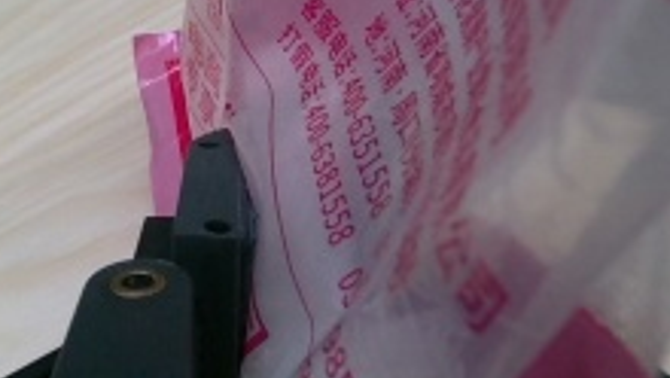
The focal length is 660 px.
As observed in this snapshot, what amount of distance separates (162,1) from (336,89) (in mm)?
172

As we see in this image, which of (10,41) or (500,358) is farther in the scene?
(10,41)

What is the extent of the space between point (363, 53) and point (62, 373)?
0.05 metres

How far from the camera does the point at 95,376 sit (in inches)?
2.33

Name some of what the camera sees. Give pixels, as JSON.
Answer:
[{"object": "bag", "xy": [461, 126]}]

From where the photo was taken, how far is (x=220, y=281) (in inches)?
3.32

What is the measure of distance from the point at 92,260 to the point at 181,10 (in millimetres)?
104

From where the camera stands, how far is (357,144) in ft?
0.27

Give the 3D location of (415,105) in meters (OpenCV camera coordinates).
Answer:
(0.009, -0.010, 0.078)

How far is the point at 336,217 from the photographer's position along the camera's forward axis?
8.4cm

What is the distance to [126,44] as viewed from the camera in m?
0.22

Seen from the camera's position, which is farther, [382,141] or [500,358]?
[382,141]

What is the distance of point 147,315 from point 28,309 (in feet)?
0.38

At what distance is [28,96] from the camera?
0.688ft

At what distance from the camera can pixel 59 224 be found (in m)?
0.18

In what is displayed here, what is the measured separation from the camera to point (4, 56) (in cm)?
22.0

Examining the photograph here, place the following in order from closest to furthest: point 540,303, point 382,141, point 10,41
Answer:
point 540,303 < point 382,141 < point 10,41

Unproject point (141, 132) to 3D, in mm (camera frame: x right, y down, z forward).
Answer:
(-61, -18, 202)
